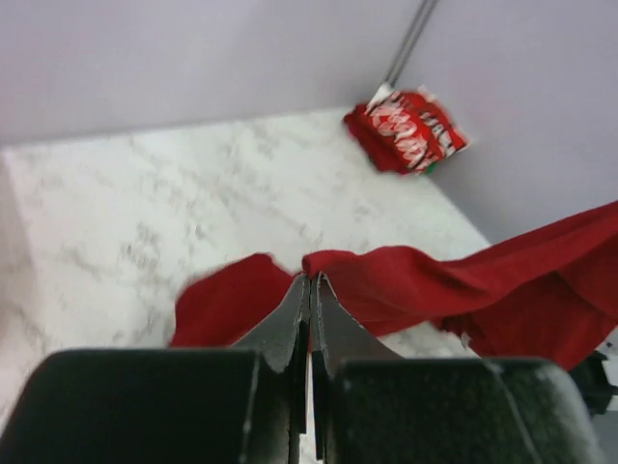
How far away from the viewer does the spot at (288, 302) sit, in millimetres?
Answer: Around 109 mm.
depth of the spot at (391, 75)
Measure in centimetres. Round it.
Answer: Estimated at 102 cm.
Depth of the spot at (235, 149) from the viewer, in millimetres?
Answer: About 797 mm from the camera.
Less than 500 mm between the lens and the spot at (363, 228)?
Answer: Nope.
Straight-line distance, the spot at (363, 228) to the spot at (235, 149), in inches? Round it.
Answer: About 12 in apart.
